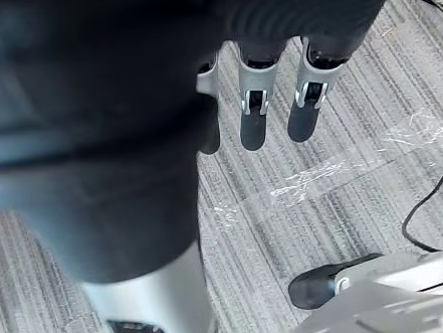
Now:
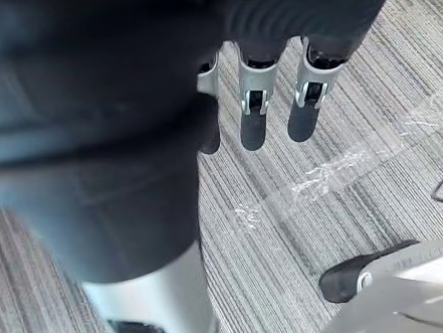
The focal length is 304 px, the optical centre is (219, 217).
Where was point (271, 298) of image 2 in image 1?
[241, 297]
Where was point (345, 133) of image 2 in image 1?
[326, 143]
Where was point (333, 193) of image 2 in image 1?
[308, 201]
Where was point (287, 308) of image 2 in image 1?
[256, 308]
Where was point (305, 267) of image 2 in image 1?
[276, 269]
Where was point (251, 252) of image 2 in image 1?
[226, 250]
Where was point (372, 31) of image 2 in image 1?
[363, 44]
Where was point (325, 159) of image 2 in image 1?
[305, 167]
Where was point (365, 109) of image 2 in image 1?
[348, 121]
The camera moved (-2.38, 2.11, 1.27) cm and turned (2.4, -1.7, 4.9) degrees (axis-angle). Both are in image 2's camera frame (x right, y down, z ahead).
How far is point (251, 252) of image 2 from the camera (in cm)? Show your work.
In image 1: (226, 250)
Lens distortion: small
With the camera's turn undone = (226, 250) rotated by (-2.4, 1.7, -4.9) degrees = (238, 262)
Disparity in x = 238 - 251 = -13 px
Pixels from centre = 238 - 219 = 19 px
Depth = (focal length · move right - pixels from centre · move ahead) / disparity = (304 · (-2.38) - 19 · 1.27) / (-13) = (-723.52 - 24.13) / (-13) = -747.65 / (-13) = 57.5 cm
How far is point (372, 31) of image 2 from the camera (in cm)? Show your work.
In image 1: (363, 44)
Lens distortion: small
With the camera's turn undone = (363, 44) rotated by (-2.4, 1.7, -4.9) degrees = (356, 46)
Disparity in x = 356 - 372 = -16 px
Pixels from centre = 356 - 219 = 137 px
Depth = (focal length · move right - pixels from centre · move ahead) / disparity = (304 · (-2.38) - 137 · 1.27) / (-16) = (-723.52 - 173.99) / (-16) = -897.51 / (-16) = 56.1 cm
